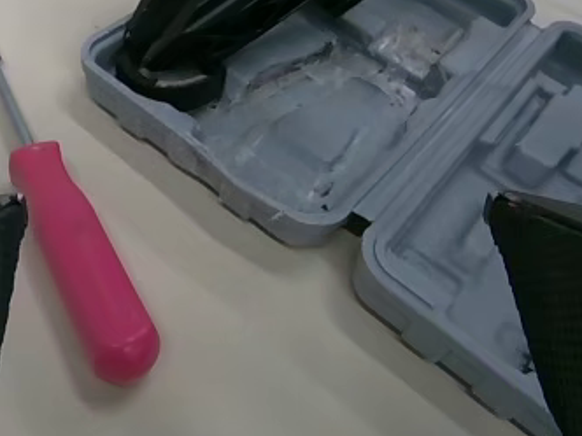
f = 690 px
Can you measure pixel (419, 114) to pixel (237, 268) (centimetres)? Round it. ~10 cm
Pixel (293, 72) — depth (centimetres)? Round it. The camera is 29 cm from pixel (293, 72).
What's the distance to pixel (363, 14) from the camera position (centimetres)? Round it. It's about 33 cm away.
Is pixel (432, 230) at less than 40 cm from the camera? Yes
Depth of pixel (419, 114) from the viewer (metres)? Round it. 0.29 m.
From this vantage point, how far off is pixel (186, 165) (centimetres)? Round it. It's about 24 cm away.
